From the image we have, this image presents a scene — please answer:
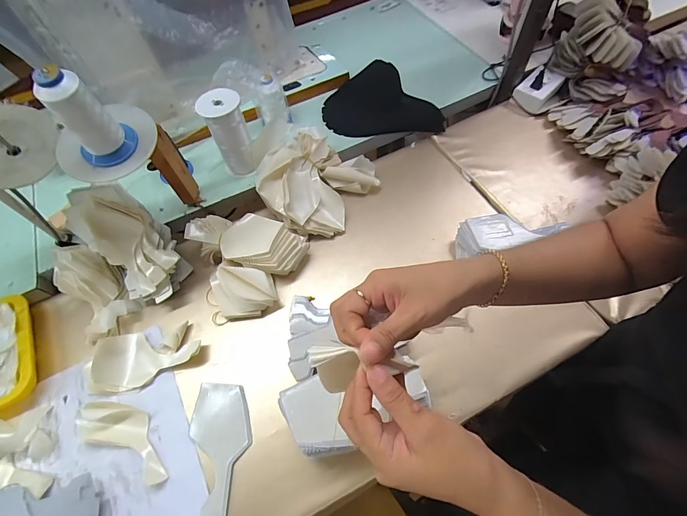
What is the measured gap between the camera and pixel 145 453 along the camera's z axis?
0.50 metres

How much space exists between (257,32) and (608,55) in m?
0.78

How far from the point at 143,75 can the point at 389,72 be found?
54.9 centimetres

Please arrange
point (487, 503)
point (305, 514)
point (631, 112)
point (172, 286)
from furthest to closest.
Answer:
1. point (631, 112)
2. point (172, 286)
3. point (305, 514)
4. point (487, 503)

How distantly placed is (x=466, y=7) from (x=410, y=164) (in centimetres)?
60.8

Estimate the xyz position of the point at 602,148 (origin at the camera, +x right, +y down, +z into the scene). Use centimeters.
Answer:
(51.4, -21.6, 67.5)

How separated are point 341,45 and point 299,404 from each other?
0.95 metres

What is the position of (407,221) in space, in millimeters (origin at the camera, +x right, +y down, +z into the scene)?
(131, -74, 694)

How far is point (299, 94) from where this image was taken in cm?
82.6

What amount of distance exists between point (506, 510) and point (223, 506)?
1.343 feet

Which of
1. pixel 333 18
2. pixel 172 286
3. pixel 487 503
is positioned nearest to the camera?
pixel 487 503

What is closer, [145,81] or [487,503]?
[487,503]

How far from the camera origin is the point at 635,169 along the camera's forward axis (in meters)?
0.65

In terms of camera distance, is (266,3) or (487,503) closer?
(487,503)

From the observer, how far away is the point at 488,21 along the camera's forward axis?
0.95m

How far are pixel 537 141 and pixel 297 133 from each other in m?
0.53

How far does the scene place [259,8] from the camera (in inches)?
29.96

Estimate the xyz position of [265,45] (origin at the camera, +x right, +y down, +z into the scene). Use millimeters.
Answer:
(-187, -508, 812)

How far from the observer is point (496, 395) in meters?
0.52

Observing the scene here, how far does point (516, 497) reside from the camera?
8.76 inches

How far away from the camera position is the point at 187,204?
691 millimetres

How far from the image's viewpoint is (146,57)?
66.9cm

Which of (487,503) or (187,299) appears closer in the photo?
(487,503)
